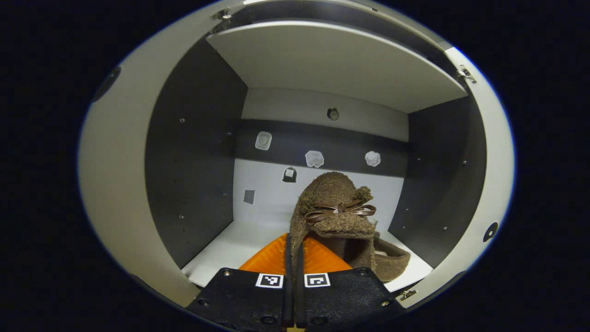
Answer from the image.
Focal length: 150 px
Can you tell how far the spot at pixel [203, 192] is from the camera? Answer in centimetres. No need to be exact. Approximately 23 cm
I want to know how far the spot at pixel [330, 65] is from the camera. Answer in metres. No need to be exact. Approximately 0.21 m
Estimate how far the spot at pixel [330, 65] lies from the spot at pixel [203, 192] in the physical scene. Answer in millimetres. Approximately 357 mm
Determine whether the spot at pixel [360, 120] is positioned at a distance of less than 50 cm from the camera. Yes
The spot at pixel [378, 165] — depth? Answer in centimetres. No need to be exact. Approximately 34 cm
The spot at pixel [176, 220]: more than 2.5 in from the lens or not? Yes
